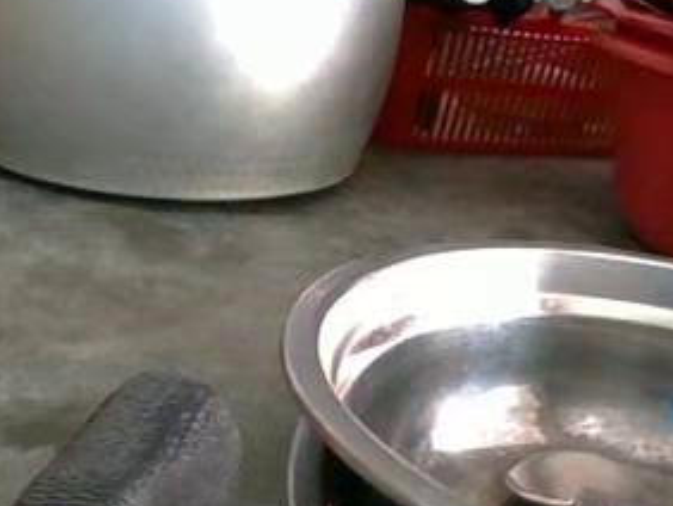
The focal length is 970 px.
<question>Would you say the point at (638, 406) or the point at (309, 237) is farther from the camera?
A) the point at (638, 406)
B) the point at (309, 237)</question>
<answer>B</answer>
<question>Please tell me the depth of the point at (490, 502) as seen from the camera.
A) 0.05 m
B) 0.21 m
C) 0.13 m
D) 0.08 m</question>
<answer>B</answer>
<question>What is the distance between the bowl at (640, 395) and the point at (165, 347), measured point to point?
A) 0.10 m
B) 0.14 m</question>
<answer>B</answer>
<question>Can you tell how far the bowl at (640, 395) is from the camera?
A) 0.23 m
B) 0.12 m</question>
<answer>A</answer>
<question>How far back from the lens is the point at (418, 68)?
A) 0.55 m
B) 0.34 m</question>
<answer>A</answer>
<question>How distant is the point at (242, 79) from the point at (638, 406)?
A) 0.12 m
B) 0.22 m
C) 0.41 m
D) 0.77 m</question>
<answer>B</answer>
